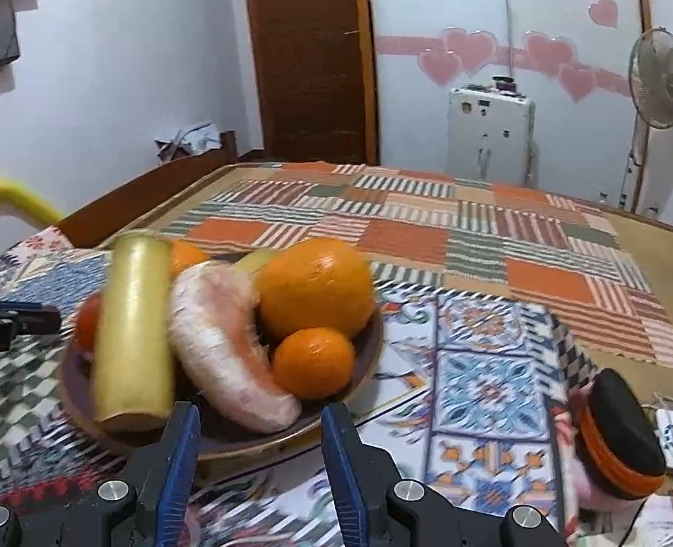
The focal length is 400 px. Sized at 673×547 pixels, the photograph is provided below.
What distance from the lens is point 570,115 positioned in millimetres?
1679

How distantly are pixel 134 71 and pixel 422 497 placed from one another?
2.10 m

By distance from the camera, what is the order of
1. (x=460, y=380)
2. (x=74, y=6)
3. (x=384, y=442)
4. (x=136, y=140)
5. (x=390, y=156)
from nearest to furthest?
1. (x=384, y=442)
2. (x=460, y=380)
3. (x=74, y=6)
4. (x=136, y=140)
5. (x=390, y=156)

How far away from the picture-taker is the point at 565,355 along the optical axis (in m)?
0.31

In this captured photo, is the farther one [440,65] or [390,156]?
[390,156]

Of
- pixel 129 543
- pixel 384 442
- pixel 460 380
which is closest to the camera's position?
pixel 129 543

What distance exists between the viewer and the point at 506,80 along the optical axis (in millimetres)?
1543

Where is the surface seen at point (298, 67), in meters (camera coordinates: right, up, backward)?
(-0.201, 1.444, -2.544)

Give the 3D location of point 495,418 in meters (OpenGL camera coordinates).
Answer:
(0.089, -0.074, -0.195)

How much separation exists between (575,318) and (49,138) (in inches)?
67.93

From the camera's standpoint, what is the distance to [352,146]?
2.73 m

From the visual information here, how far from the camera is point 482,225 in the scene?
2.984ft

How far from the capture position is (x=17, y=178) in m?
1.09

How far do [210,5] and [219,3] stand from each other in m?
0.11

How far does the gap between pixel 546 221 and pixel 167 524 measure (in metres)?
1.10

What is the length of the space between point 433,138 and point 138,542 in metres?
2.16

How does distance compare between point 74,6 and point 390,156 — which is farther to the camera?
point 390,156

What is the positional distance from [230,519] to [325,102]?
110.05 inches

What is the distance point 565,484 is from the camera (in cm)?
15.4

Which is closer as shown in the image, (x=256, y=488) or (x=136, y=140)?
(x=256, y=488)

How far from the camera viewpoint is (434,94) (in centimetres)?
188.5

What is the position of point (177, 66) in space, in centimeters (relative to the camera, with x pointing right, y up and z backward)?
(-82.5, 120.0, -193.2)

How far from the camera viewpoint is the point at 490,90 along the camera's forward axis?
1548mm
